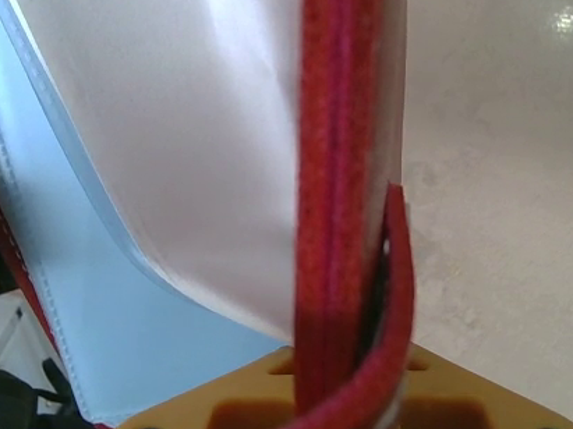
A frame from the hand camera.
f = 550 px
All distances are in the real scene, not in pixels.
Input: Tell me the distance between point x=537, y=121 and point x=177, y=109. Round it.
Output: 0.29 m.
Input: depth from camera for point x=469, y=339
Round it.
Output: 0.30 m.
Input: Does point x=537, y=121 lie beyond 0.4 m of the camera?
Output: No.
